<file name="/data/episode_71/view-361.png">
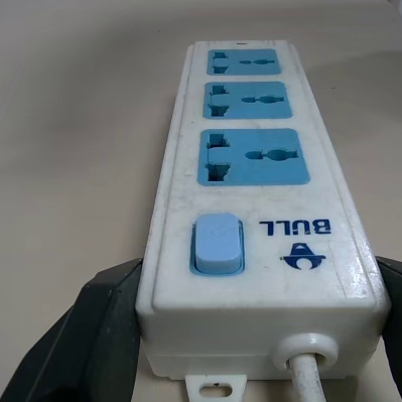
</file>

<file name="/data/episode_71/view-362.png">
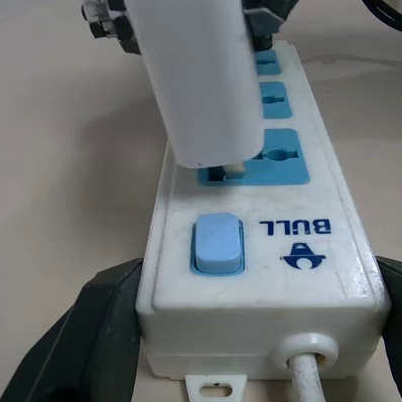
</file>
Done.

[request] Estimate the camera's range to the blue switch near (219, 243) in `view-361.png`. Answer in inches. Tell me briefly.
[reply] That's 3.6 in.
